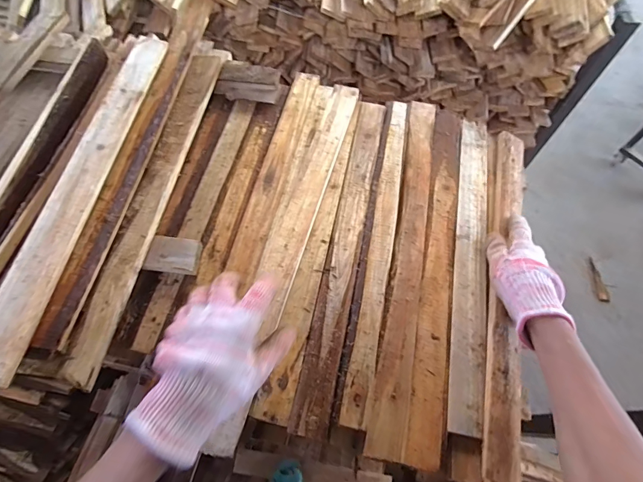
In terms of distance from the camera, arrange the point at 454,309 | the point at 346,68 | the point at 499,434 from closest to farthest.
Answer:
the point at 499,434, the point at 454,309, the point at 346,68

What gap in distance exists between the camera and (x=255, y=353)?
1.141 ft

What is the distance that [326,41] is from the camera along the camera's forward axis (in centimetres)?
120.3

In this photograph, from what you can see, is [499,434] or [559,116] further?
[559,116]

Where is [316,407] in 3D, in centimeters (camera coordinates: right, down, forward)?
(-0.5, 17.8, 40.2)

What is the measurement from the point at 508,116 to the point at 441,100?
277 mm

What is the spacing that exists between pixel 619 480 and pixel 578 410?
0.177 ft

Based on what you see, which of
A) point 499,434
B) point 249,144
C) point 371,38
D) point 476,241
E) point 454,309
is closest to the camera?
point 499,434

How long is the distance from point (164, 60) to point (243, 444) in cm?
114.7

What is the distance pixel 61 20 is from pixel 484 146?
747 mm

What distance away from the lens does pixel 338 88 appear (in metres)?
0.614

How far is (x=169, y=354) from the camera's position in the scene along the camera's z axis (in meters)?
0.318

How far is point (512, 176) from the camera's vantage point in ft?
1.877

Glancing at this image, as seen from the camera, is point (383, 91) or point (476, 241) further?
point (383, 91)

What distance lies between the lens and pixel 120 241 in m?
0.444

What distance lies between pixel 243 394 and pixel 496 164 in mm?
492

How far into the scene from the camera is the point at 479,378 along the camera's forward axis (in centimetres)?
42.2

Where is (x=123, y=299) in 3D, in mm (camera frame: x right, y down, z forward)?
(-219, 65, 416)

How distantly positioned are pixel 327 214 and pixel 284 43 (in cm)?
102.4

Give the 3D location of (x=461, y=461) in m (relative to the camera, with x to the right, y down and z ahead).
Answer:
(0.146, 0.231, 0.395)

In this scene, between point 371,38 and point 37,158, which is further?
point 371,38

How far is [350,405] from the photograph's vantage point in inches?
15.96

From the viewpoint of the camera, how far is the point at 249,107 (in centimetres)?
61.1
